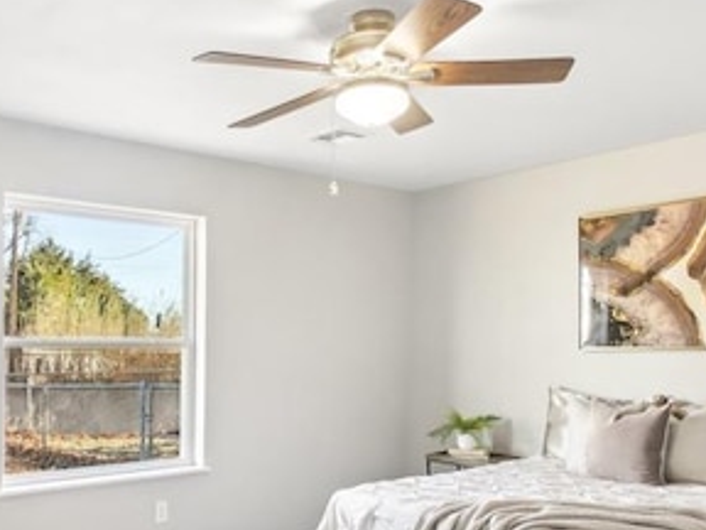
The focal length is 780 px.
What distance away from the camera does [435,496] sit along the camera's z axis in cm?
342

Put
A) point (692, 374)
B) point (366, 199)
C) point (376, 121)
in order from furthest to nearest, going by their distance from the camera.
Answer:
point (366, 199) > point (692, 374) > point (376, 121)

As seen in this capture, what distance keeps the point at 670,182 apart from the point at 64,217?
3.40 meters

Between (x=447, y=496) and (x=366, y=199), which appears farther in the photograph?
(x=366, y=199)

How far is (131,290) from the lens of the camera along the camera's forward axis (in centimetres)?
450

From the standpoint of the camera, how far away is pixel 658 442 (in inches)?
156

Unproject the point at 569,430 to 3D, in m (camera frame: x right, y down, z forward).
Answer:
(1.20, 0.94, 4.41)

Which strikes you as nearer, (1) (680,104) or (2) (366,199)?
(1) (680,104)

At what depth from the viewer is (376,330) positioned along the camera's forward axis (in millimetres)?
5740

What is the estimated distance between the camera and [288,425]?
5.09 meters

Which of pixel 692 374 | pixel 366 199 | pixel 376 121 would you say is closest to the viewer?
pixel 376 121

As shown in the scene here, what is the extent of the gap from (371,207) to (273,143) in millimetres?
1370

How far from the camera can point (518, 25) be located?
299 centimetres

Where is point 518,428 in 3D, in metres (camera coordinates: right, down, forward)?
(1.08, 1.09, 5.18)

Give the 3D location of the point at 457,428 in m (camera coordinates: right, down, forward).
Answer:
(0.68, 1.10, 5.18)

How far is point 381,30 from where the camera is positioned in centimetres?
273

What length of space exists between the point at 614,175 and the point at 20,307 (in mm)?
3509

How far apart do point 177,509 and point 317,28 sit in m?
2.90

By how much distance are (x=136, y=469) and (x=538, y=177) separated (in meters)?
3.15

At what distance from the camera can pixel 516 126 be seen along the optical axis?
14.2 ft

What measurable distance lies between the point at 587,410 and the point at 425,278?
72.6 inches

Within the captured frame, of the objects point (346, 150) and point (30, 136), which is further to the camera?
point (346, 150)

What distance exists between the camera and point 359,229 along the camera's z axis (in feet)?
18.6
